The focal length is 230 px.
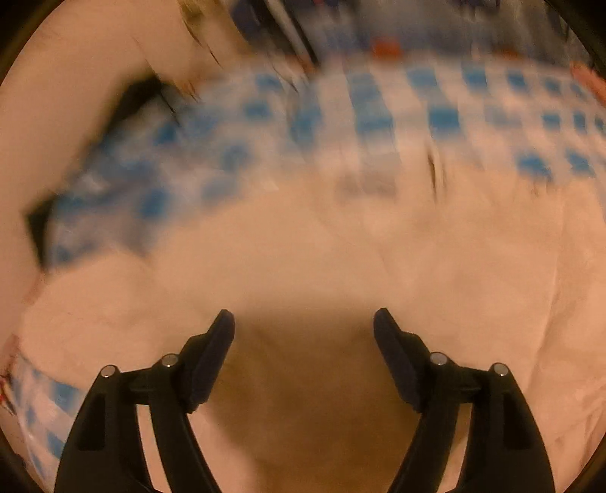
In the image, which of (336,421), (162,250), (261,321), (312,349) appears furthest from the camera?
(162,250)

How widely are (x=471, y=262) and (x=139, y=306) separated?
32.3 centimetres

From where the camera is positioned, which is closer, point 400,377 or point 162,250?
point 400,377

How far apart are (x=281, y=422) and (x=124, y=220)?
0.332m

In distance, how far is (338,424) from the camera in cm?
12.2

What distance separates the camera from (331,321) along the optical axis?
0.559ft

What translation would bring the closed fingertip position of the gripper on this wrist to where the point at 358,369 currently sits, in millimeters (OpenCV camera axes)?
(36, 41, 12)

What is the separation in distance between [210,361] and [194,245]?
8.01 inches

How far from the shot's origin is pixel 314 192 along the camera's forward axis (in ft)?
0.860

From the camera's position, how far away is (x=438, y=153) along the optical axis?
0.810 feet

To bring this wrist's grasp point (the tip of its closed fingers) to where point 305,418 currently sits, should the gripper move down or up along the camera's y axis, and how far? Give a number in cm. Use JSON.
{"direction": "down", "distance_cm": 7.5}

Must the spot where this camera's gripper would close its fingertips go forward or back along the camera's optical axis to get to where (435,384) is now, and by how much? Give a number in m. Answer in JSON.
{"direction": "back", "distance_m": 0.067}

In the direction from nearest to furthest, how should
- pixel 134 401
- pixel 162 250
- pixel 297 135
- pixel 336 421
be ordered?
pixel 134 401 → pixel 336 421 → pixel 162 250 → pixel 297 135

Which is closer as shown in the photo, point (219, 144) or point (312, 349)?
point (312, 349)

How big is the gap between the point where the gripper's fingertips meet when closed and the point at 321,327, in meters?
0.046

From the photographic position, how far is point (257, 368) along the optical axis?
0.538 feet

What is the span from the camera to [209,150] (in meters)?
0.333

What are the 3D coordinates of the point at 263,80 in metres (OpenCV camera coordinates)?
(-0.079, -0.338, 0.358)

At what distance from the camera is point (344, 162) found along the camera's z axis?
0.948 feet

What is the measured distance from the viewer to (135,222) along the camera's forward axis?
10.88 inches

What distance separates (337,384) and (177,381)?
0.108 metres

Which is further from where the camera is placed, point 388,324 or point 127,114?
point 127,114

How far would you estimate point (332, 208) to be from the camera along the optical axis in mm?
241

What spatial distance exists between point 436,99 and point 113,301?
519 millimetres

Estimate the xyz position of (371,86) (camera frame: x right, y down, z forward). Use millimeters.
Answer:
(117, -291, 314)

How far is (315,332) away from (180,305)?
0.146 metres

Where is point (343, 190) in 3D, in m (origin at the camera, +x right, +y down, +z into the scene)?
(0.044, -0.072, 0.253)
